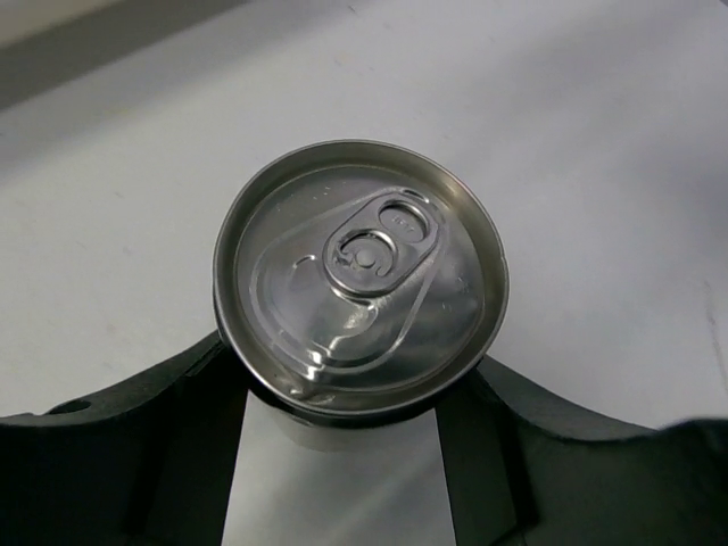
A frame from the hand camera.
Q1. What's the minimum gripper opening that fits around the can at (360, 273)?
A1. 6.0 centimetres

